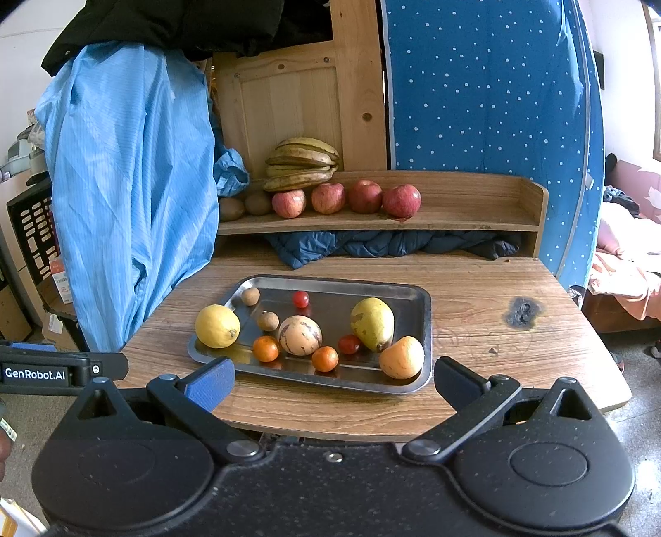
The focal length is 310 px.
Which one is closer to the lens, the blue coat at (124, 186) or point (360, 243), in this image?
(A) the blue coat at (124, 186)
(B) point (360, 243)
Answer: (A)
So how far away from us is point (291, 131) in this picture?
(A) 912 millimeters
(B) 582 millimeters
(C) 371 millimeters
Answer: (B)
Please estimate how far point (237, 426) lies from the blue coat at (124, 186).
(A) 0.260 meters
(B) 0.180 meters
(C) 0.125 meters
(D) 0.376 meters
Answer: (D)
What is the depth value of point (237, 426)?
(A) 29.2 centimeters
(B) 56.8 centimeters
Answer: (A)
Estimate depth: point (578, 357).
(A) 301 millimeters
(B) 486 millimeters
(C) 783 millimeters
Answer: (A)
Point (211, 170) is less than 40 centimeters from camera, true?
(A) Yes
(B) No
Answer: (B)
